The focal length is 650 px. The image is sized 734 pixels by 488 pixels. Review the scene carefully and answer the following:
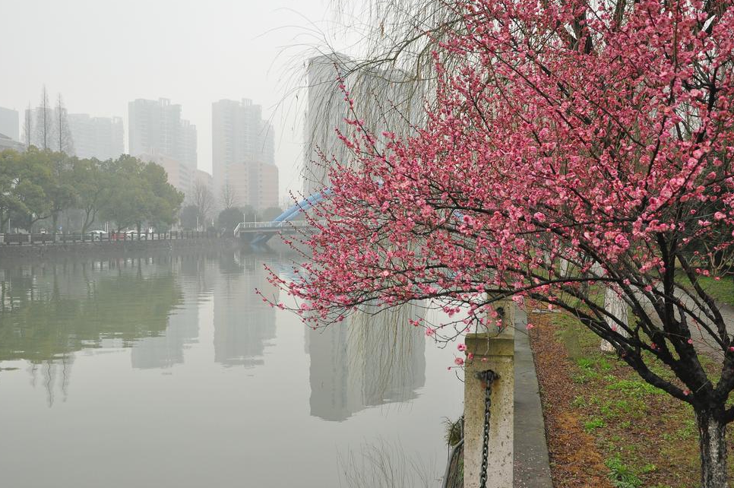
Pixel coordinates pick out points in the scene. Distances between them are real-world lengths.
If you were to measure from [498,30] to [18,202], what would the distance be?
39699 mm

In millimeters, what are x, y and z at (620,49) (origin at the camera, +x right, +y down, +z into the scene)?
(1164, -895, 3008)

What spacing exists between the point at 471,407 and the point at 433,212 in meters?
1.06

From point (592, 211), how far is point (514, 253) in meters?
0.45

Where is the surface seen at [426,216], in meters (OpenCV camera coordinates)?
(0.28, -0.13, 3.07)

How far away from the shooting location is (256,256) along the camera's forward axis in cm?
5486

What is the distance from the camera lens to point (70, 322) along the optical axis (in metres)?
17.1

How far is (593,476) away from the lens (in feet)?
14.5

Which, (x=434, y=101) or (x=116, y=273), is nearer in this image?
(x=434, y=101)

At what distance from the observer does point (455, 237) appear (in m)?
4.48

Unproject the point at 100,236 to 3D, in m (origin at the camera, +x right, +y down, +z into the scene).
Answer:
(-20.30, -0.55, 49.80)

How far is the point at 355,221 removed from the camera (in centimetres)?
392

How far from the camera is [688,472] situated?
14.6ft

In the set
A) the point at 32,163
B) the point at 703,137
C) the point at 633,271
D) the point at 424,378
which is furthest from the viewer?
the point at 32,163

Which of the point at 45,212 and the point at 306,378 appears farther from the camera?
the point at 45,212

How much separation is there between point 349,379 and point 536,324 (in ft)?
11.0

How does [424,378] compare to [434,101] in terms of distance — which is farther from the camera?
[424,378]

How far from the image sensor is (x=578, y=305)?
147 inches

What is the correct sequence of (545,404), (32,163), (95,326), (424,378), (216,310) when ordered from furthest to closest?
(32,163)
(216,310)
(95,326)
(424,378)
(545,404)

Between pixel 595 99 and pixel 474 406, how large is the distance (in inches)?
65.4

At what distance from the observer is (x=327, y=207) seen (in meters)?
4.58

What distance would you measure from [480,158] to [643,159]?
83cm

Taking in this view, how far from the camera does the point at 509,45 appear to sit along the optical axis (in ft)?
9.99
